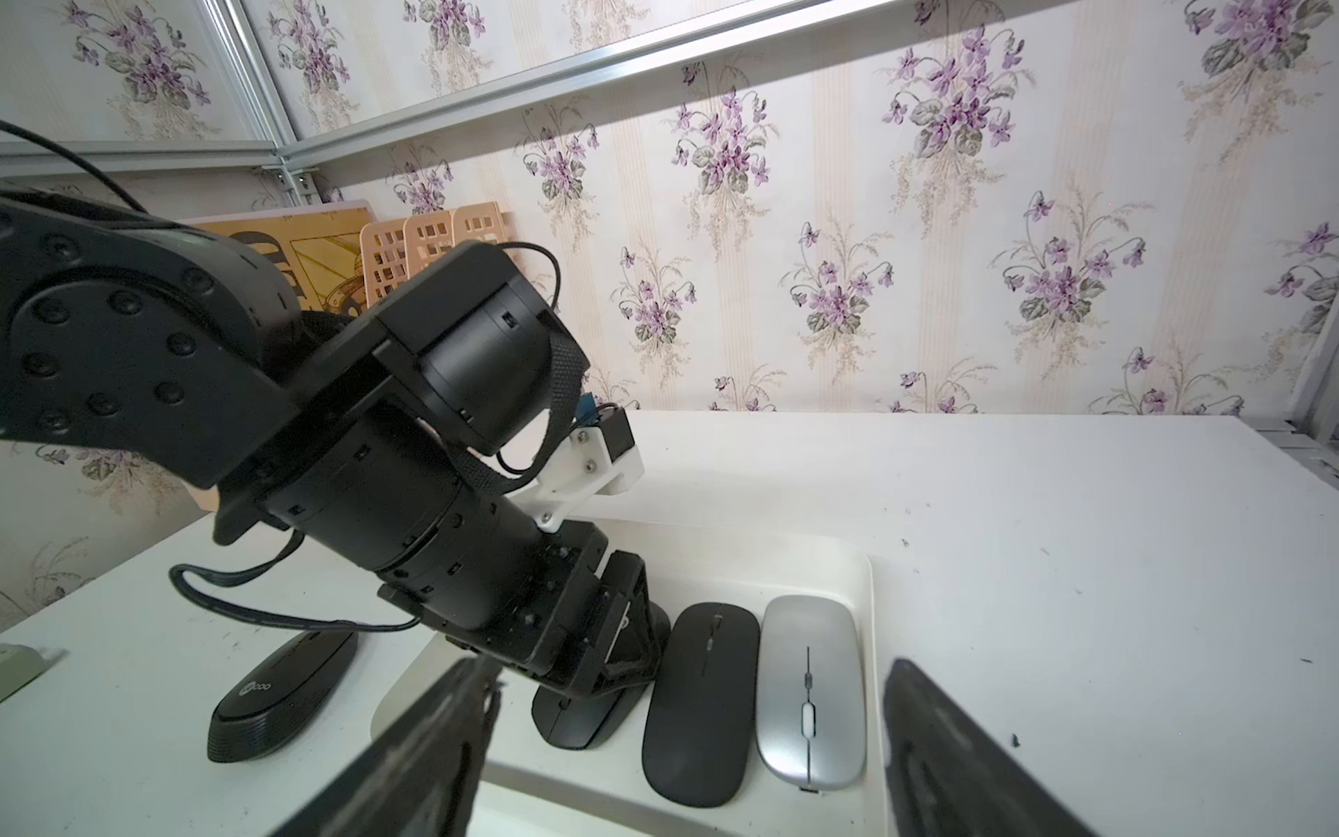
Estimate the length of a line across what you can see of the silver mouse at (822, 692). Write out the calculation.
Real span ≈ 6.1 cm
Edges: (757, 692), (863, 692)
Apparent span = 863 - 757 = 106 px
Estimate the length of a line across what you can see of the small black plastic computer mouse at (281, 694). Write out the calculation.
Real span ≈ 5.1 cm
Edges: (257, 667), (307, 723)
Apparent span = sqrt((307 - 257)^2 + (723 - 667)^2) = 75 px
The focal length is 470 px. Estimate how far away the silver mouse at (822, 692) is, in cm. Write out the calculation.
Depth = focal length * real span / apparent span = 470 * 6.1 / 106 = 27.0 cm
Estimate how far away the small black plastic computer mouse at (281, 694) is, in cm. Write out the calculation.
Depth = focal length * real span / apparent span = 470 * 5.1 / 75 = 32.0 cm
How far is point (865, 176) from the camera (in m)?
0.504
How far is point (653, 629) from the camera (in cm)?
29.4
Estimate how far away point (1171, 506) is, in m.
0.359
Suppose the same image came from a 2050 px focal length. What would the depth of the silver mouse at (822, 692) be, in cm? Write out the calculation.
Depth = focal length * real span / apparent span = 2050 * 6.1 / 106 = 118.0 cm
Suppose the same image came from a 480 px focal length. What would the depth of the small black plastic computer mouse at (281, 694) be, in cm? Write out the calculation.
Depth = focal length * real span / apparent span = 480 * 5.1 / 75 = 32.6 cm
